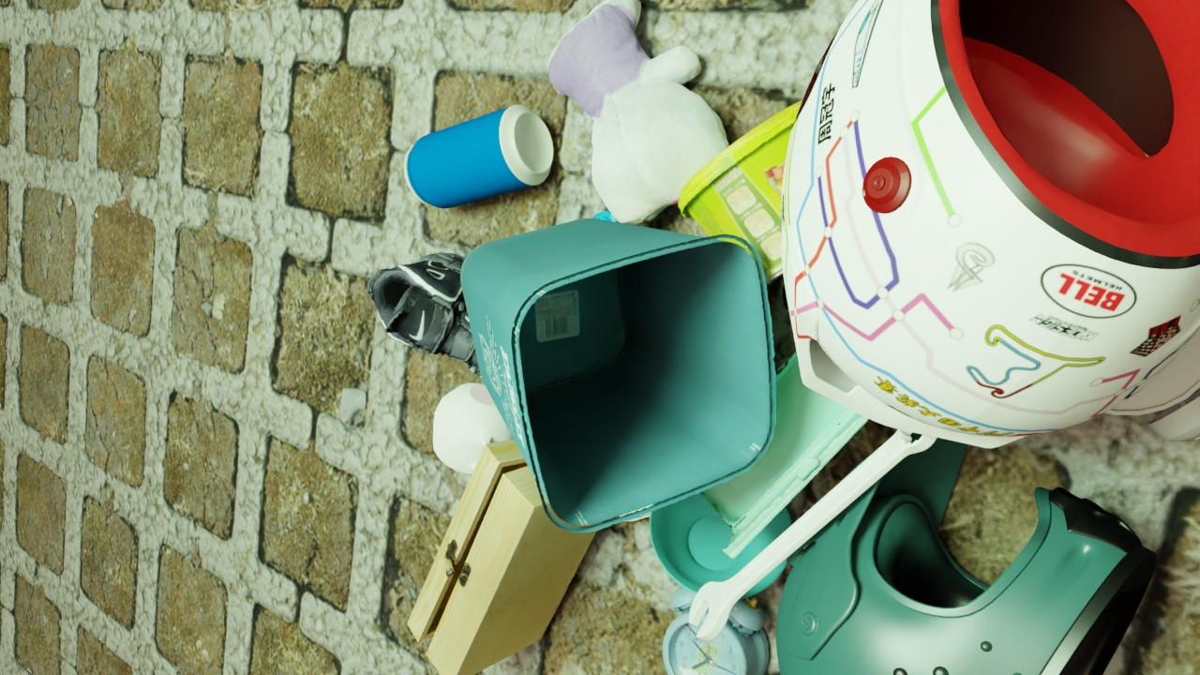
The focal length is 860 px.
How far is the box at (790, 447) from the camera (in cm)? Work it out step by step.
Opposite edges: (856, 413), (723, 552)
Physical size ≈ 15.2 cm
Size in the image = √((856 - 723)² + (552 - 413)²) = 192 px
Distance from the camera = focal length · physical size / size in the image = 860 · 15.2 / 192 = 68.1 cm
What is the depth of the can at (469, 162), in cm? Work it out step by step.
Opposite edges: (405, 174), (552, 137)
Physical size ≈ 15.3 cm
Size in the image = √((552 - 405)² + (174 - 137)²) = 152 px
Distance from the camera = focal length · physical size / size in the image = 860 · 15.3 / 152 = 86.6 cm
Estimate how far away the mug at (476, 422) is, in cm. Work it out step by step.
Opposite edges: (441, 398), (478, 460)
Physical size ≈ 7.4 cm
Size in the image = √((478 - 441)² + (460 - 398)²) = 72 px
Distance from the camera = focal length · physical size / size in the image = 860 · 7.4 / 72 = 88.4 cm
